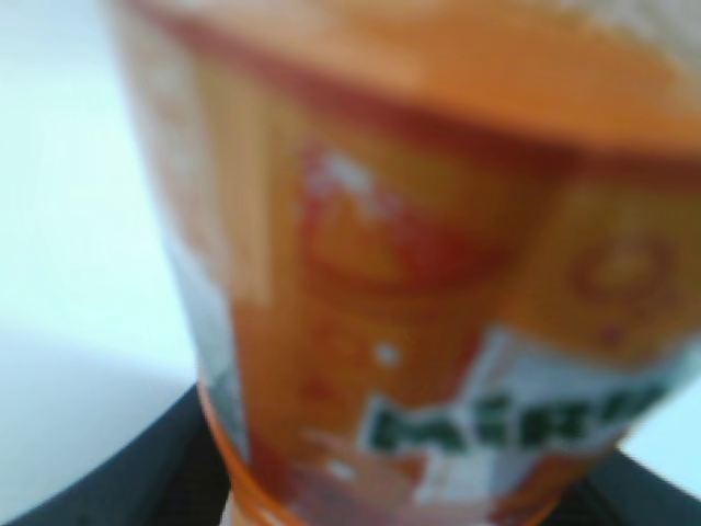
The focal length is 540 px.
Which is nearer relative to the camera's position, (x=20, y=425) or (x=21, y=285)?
(x=20, y=425)

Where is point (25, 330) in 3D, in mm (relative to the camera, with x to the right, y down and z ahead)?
(-116, 30, 194)

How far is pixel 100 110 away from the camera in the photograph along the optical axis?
27.8 centimetres

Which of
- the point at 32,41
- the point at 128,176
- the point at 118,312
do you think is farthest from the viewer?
the point at 32,41

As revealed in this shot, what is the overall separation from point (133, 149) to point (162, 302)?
0.302ft

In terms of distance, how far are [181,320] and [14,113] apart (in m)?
0.153

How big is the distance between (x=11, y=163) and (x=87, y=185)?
3.8cm

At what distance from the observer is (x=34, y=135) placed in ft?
0.853

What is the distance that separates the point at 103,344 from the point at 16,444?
0.040m

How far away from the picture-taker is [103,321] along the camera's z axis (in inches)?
7.87

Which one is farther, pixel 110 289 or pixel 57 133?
pixel 57 133

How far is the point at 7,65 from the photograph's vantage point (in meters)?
0.292

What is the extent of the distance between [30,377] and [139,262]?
0.057 metres

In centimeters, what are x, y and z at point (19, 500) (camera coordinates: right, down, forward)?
(-9.7, 7.5, 15.9)

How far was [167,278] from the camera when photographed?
0.706 ft

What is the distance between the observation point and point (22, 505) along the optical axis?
0.159 metres

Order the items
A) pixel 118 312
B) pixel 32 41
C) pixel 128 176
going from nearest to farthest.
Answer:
pixel 118 312
pixel 128 176
pixel 32 41

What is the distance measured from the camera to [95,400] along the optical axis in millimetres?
181

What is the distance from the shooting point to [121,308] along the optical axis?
8.05 inches

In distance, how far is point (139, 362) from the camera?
19.1cm

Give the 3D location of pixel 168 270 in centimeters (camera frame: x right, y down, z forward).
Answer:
(-7.4, 1.0, 21.8)

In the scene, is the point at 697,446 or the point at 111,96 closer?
the point at 697,446
